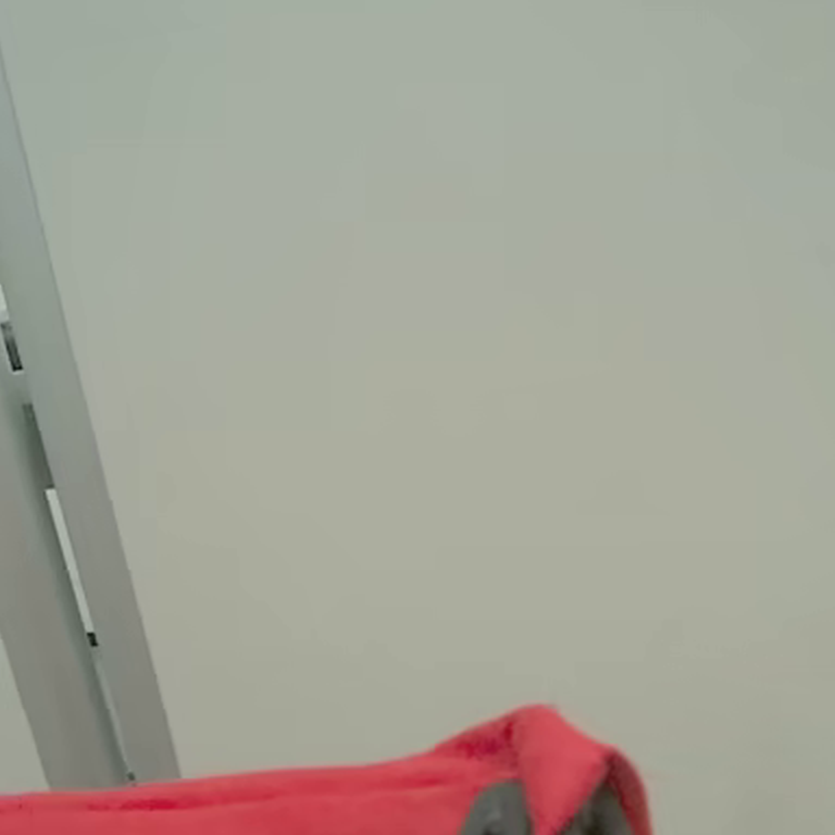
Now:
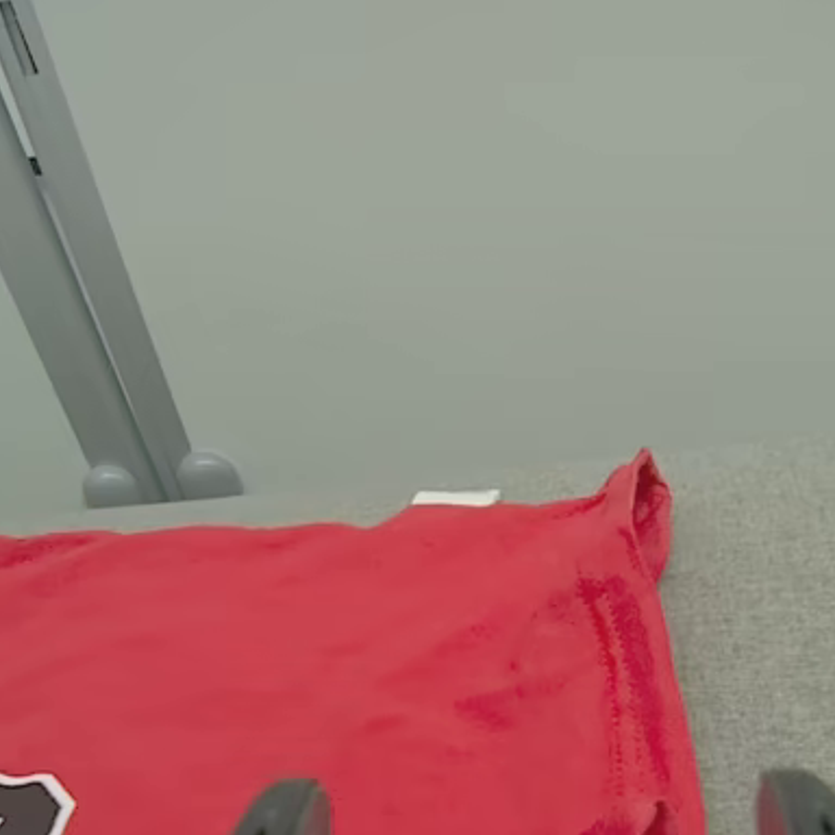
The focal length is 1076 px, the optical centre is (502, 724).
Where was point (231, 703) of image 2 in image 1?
out of view
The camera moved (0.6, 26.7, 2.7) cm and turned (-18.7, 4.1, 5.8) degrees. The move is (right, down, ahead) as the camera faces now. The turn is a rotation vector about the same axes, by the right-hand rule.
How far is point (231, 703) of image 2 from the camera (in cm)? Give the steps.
Same point in image 1: out of view, so can't triangulate
Estimated depth ≈ 27.3 cm
